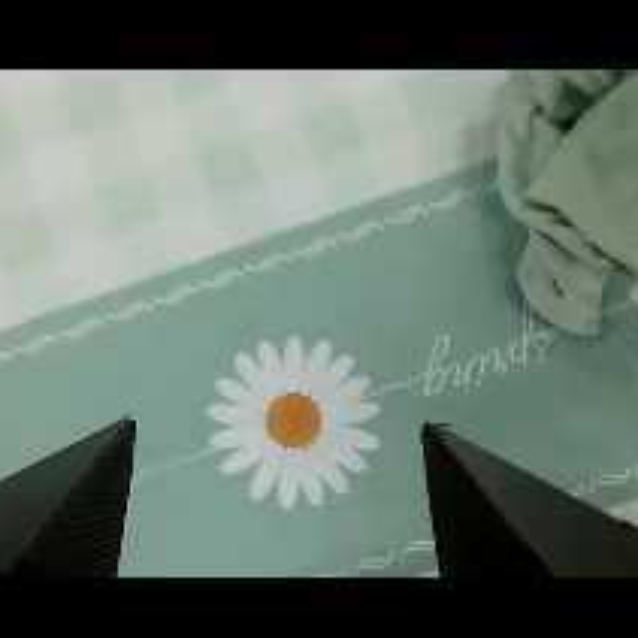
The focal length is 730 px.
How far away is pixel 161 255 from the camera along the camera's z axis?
0.514m

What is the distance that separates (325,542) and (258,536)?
0.151ft

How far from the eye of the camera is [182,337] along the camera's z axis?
0.507 meters

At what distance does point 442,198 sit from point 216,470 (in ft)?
0.830

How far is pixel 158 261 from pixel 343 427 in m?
0.175

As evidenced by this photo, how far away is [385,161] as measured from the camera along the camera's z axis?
1.751 ft

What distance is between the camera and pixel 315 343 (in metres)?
0.513

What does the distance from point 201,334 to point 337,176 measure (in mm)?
150

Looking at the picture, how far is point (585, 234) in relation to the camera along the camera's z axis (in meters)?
0.522

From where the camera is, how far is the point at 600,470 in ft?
1.688

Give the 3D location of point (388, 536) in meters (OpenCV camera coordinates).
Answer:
(0.048, 0.150, 0.501)

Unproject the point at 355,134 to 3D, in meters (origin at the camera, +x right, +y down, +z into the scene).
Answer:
(0.026, -0.135, 0.534)

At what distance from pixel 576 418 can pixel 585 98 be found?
8.99 inches

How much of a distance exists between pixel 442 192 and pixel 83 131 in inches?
10.41

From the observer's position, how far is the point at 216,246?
1.697 ft

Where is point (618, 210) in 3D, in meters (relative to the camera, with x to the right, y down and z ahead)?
(0.207, -0.075, 0.513)

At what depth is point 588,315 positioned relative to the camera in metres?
0.522

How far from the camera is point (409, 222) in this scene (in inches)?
20.83
